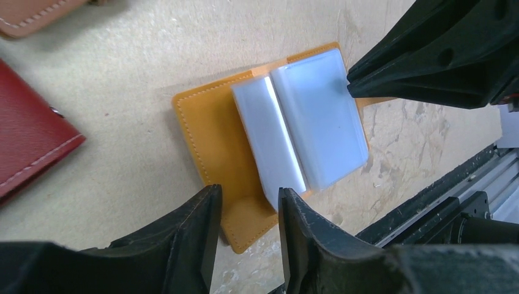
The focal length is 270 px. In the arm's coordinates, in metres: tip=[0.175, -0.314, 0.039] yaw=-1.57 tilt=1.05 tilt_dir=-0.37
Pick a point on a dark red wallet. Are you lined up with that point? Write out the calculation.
Dark red wallet: pixel (40, 138)
Spot straight below the gripper: (232, 189)
Gap right in the image ≈ -0.095 m
Gap up in the image ≈ 0.024 m
Image right, in the arm's axes = (cos(yaw), sin(yaw)) = (cos(-1.57), sin(-1.57)) = (0.001, -1.000)
Image up, in the arm's axes = (-sin(yaw), cos(yaw)) = (1.000, 0.001)
Move = gap right × image right + gap up × image up = -0.095 × (0.001, -1.000) + 0.024 × (1.000, 0.001) = (0.024, 0.095) m
Goal = tip + move = (0.175, -0.314) + (0.024, 0.095) = (0.199, -0.219) m
Distance to move = √(0.024² + 0.095²) = 0.098 m
Lined up (within 0.02 m)? 0.098 ≥ 0.02, so no
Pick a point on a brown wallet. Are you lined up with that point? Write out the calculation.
Brown wallet: pixel (204, 105)
Spot straight below the gripper: (232, 189)
Gap right in the image ≈ -0.022 m
Gap up in the image ≈ 0.050 m
Image right, in the arm's axes = (cos(yaw), sin(yaw)) = (cos(-1.57), sin(-1.57)) = (0.001, -1.000)
Image up, in the arm's axes = (-sin(yaw), cos(yaw)) = (1.000, 0.001)
Move = gap right × image right + gap up × image up = -0.022 × (0.001, -1.000) + 0.050 × (1.000, 0.001) = (0.050, 0.022) m
Goal = tip + move = (0.175, -0.314) + (0.050, 0.022) = (0.225, -0.292) m
Distance to move = √(0.050² + 0.022²) = 0.055 m
Lined up (within 0.02 m)? 0.055 ≥ 0.02, so no
